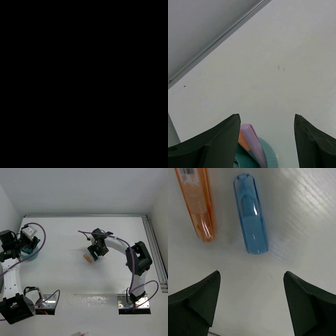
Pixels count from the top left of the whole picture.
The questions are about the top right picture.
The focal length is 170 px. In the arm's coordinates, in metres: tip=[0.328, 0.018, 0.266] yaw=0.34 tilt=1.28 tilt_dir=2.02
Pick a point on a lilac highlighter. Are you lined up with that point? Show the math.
Lilac highlighter: at (254, 143)
Going straight down, the gripper lands at: (310, 148)
Offset right in the image: about -0.078 m
Offset up in the image: about 0.000 m
Image right, in the arm's axes = (cos(yaw), sin(yaw)) = (cos(0.34), sin(0.34)) = (0.943, 0.333)
Image up, in the arm's axes = (-sin(yaw), cos(yaw)) = (-0.333, 0.943)
Move = offset right * image right + offset up * image up = -0.078 * (0.943, 0.333) + 0.000 * (-0.333, 0.943) = (-0.074, -0.026) m
Goal = tip + move = (0.328, 0.018) + (-0.074, -0.026) = (0.254, -0.008) m
Distance to move = sqrt((-0.074)^2 + (-0.026)^2) = 0.078 m
Lined up (within 0.02 m)? 0.078 >= 0.02, so no
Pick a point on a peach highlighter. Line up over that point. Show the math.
Peach highlighter: at (243, 142)
Going straight down, the gripper lands at: (310, 148)
Offset right in the image: about -0.102 m
Offset up in the image: about 0.004 m
Image right, in the arm's axes = (cos(yaw), sin(yaw)) = (cos(0.34), sin(0.34)) = (0.943, 0.333)
Image up, in the arm's axes = (-sin(yaw), cos(yaw)) = (-0.333, 0.943)
Move = offset right * image right + offset up * image up = -0.102 * (0.943, 0.333) + 0.004 * (-0.333, 0.943) = (-0.098, -0.030) m
Goal = tip + move = (0.328, 0.018) + (-0.098, -0.030) = (0.230, -0.012) m
Distance to move = sqrt((-0.098)^2 + (-0.030)^2) = 0.102 m
Lined up before moving (within 0.02 m)? 0.102 >= 0.02, so no
